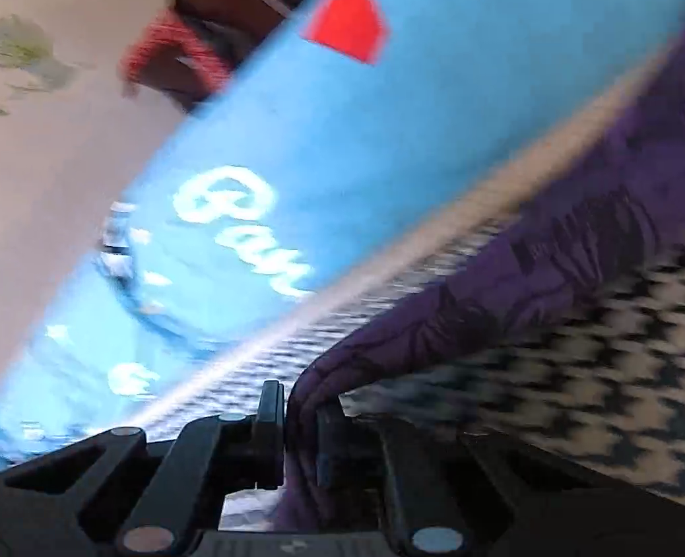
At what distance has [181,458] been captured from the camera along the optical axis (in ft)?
0.25

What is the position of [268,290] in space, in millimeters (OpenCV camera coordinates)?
(-63, 10, 422)

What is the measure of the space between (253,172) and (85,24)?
1.96 metres

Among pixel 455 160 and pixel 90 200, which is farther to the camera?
pixel 90 200

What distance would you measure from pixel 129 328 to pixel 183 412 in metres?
0.12

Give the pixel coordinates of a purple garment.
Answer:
(618, 191)

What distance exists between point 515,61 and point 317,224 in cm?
19.0

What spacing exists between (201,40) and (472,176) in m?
1.31

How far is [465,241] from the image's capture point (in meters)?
0.31

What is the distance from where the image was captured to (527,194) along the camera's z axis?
282 mm

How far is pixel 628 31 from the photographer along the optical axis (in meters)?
0.24

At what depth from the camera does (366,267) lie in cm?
36.6

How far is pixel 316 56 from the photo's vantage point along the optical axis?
0.31 metres

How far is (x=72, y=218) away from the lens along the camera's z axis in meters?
1.50

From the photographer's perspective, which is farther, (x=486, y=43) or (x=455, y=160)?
(x=455, y=160)

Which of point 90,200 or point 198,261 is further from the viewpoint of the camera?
point 90,200

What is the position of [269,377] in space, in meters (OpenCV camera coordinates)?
(-0.058, 0.079, 0.388)

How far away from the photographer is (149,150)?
1.76 metres
